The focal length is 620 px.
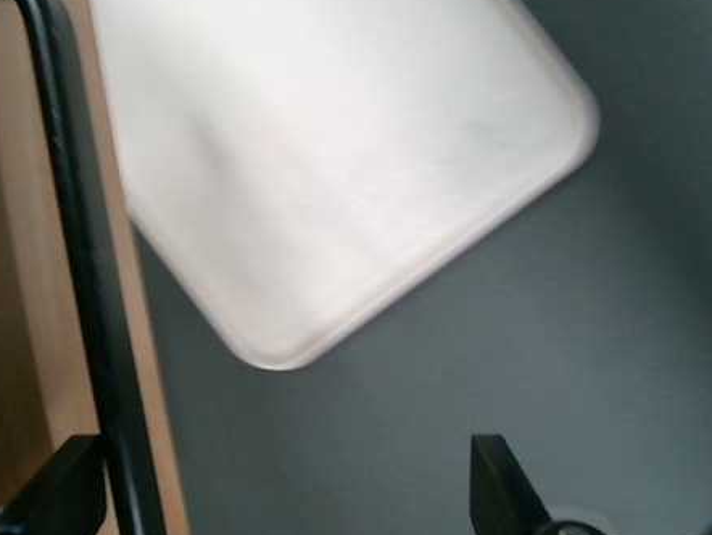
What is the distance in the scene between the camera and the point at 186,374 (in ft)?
1.41

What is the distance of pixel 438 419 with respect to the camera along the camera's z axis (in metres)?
0.43

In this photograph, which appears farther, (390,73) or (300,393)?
(300,393)

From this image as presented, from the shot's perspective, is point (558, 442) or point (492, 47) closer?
point (492, 47)

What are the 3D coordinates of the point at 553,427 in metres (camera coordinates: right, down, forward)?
(0.130, 0.105, 0.423)

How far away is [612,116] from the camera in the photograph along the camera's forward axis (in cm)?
39.4

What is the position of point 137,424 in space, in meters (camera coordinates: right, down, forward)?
(-0.051, 0.036, 0.143)

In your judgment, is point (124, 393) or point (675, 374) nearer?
point (124, 393)

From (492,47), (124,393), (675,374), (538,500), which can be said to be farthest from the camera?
(675,374)

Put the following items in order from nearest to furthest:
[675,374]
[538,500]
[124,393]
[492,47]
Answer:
[538,500] → [124,393] → [492,47] → [675,374]

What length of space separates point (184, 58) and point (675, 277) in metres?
0.35

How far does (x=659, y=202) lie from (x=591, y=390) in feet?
0.42

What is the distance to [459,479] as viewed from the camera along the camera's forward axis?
43.1cm

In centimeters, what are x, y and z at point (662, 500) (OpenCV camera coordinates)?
(20.1, 15.3, 42.7)

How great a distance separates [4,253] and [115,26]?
299 millimetres

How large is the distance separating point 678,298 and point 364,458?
23.0 centimetres

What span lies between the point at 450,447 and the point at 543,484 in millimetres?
66

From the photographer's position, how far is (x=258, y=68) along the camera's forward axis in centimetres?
39.7

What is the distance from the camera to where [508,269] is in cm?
41.0

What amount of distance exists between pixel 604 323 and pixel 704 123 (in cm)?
13.9

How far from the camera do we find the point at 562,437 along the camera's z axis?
424 millimetres

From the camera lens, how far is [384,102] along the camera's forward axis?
397 mm

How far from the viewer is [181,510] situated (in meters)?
0.19
